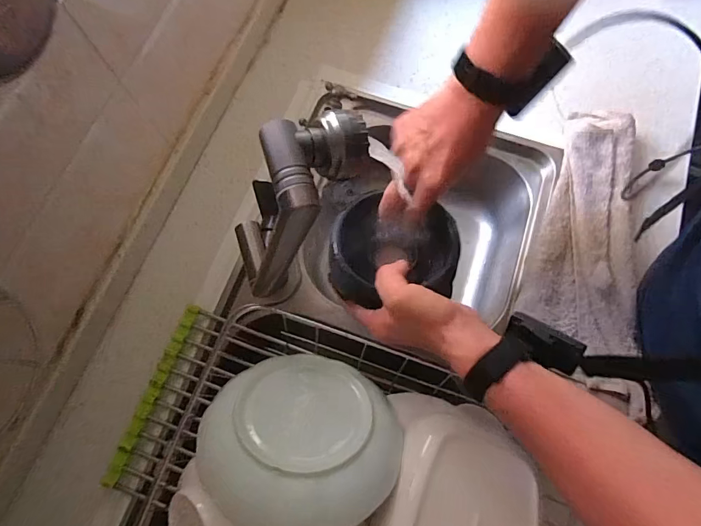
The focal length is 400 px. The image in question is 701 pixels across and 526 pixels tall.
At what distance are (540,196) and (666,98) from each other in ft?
0.859

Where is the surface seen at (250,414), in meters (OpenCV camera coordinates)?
(-0.097, 0.146, 0.389)

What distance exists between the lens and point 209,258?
56.4cm

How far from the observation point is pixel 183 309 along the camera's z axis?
1.782 feet

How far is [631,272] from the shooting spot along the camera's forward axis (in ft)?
1.757

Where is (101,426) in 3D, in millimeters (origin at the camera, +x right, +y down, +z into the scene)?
(-310, 204, 504)

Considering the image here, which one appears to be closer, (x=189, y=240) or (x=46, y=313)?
(x=46, y=313)

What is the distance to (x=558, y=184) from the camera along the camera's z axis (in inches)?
22.57

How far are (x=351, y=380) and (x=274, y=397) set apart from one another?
8.3 centimetres

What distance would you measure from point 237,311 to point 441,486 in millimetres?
314

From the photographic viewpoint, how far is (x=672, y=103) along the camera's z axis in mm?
615

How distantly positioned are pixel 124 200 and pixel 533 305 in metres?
0.533

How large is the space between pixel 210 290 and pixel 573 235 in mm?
507

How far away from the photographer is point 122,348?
52.4 centimetres

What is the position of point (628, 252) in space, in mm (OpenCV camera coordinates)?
(372, -14, 540)

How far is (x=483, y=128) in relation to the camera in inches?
14.84

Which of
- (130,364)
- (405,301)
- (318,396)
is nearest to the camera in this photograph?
(405,301)

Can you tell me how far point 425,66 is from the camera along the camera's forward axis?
66.1 centimetres

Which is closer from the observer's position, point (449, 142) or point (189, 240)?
point (449, 142)

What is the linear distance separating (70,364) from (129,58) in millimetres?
365

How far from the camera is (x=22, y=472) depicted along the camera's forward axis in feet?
1.519

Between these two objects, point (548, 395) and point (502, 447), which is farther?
point (502, 447)

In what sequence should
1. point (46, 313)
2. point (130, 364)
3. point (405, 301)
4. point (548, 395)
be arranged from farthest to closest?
point (130, 364) → point (46, 313) → point (405, 301) → point (548, 395)
